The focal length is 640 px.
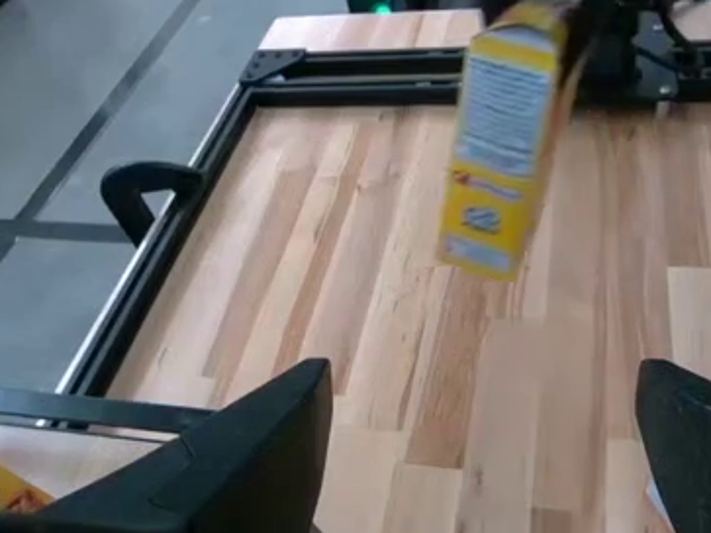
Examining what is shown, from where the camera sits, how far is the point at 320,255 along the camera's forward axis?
1.790 ft

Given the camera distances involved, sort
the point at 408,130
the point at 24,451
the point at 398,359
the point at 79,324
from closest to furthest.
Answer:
the point at 24,451 → the point at 398,359 → the point at 408,130 → the point at 79,324

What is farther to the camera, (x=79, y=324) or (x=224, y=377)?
(x=79, y=324)

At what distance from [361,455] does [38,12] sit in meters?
3.506

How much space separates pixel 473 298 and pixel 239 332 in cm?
18.4

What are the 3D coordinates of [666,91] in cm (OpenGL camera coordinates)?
(28.2, 16.0, -54.7)

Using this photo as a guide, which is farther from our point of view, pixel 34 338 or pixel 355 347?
pixel 34 338

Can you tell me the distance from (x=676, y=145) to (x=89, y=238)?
1.857 meters

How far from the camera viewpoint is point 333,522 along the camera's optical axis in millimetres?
394

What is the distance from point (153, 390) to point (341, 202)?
22.3cm

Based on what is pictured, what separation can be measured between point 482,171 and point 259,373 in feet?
0.858

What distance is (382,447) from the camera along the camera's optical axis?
418mm

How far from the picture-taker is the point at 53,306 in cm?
187.4

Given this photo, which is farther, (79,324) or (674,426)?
(79,324)

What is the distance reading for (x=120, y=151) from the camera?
2.324 m

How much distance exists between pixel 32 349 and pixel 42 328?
0.223ft

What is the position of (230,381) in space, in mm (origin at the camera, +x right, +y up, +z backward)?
(-91, -85, -483)

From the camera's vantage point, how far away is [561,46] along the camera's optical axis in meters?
0.248

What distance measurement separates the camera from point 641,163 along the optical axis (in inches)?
20.94

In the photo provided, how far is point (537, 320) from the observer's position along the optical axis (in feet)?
1.488

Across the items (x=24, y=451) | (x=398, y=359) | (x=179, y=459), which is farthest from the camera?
(x=398, y=359)

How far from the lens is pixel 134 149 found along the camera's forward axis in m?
2.314

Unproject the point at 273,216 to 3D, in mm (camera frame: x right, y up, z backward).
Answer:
(-73, 45, -591)
